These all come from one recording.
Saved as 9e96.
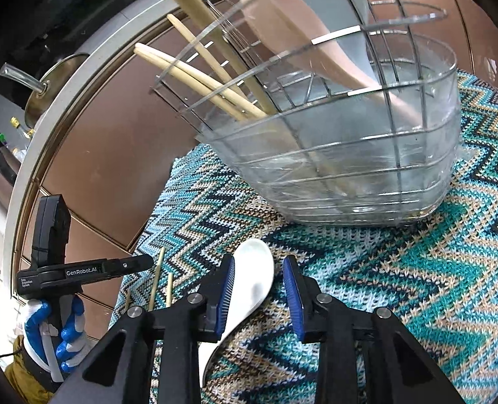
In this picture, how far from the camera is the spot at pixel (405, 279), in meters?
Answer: 0.080 metres
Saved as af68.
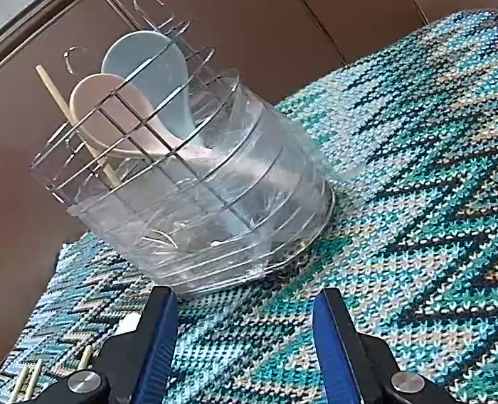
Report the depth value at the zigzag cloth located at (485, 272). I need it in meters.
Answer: 0.155 metres
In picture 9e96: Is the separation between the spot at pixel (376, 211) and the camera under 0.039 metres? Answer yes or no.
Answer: no
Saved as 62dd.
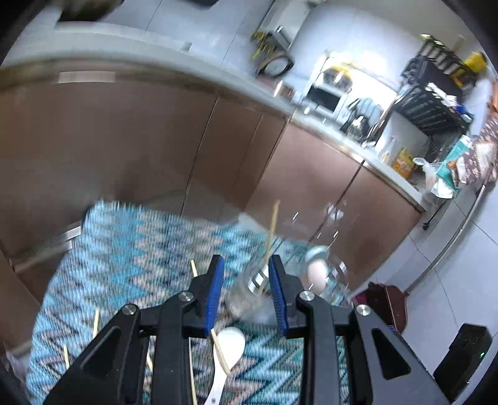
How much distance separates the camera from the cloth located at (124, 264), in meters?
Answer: 0.258 metres
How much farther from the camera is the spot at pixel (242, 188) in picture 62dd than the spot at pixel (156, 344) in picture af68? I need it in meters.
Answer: 0.907 metres
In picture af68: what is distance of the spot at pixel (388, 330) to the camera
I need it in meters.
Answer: 0.168 metres
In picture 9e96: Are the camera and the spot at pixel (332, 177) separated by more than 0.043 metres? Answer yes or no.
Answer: yes
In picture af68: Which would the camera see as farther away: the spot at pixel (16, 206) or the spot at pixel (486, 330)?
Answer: the spot at pixel (16, 206)
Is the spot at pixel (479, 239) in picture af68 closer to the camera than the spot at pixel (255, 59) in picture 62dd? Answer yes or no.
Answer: yes
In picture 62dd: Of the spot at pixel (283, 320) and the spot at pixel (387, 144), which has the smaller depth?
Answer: the spot at pixel (283, 320)
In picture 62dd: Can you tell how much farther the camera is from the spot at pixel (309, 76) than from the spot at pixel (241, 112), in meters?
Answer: 0.659 metres
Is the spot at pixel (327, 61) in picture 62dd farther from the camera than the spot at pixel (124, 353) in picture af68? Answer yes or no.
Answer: yes
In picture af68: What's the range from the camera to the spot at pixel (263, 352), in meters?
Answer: 0.205 metres
